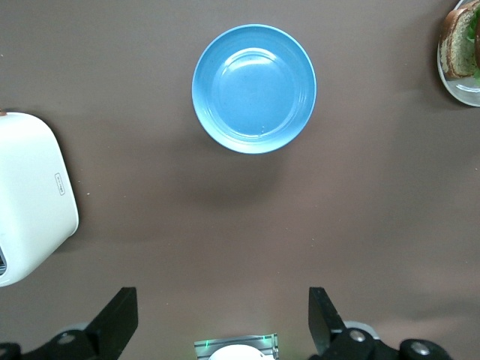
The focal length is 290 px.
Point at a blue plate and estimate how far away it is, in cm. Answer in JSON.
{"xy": [253, 85], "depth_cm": 47.6}
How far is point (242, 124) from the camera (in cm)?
49.6
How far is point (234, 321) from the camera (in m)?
0.659
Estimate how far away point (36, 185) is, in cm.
42.1
